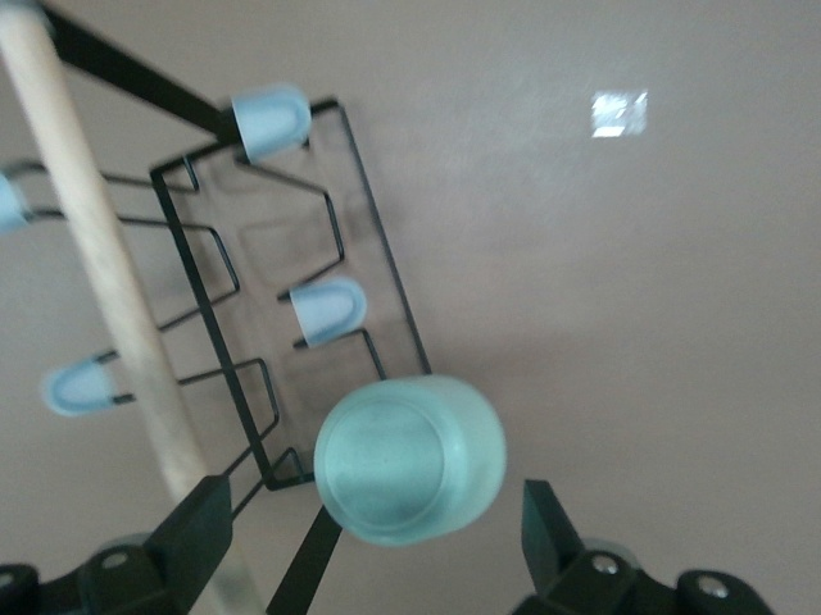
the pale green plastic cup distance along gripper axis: 1.0in
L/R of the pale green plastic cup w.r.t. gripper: Right
